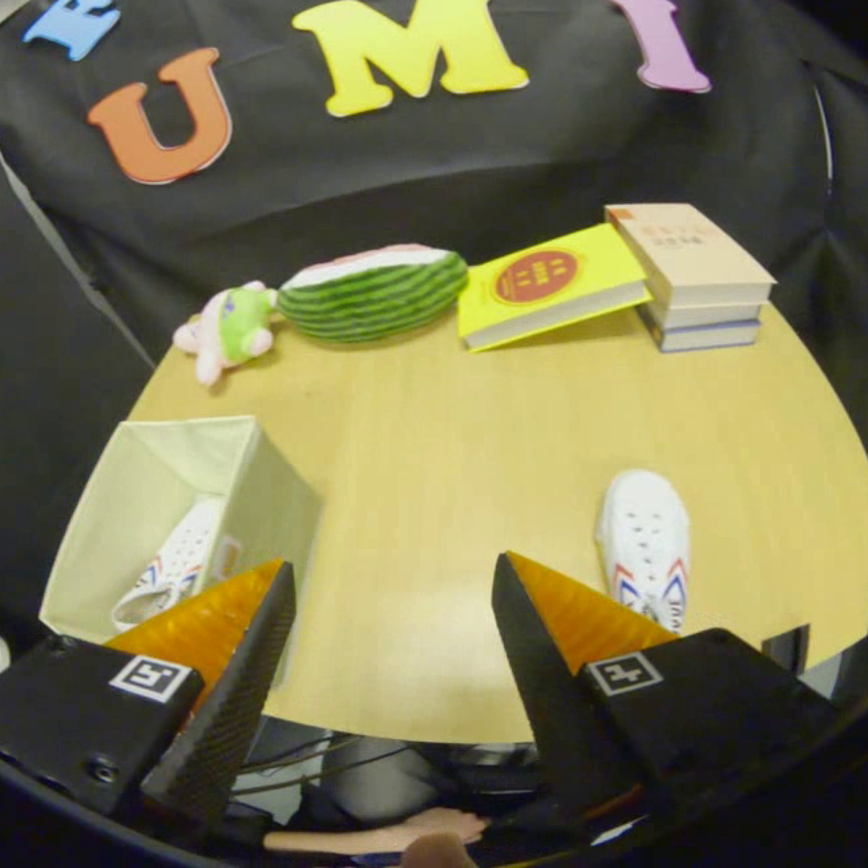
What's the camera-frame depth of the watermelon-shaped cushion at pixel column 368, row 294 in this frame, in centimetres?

57.7 cm.

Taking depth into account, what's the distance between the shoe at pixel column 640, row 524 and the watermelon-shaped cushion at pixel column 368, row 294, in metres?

0.460 m.

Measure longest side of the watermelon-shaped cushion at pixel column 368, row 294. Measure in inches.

11.4 in.

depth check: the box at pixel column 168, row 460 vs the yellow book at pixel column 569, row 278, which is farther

The yellow book.

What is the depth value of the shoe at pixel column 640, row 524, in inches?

12.4 in.

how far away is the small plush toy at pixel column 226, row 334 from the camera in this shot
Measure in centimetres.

65.6 cm.

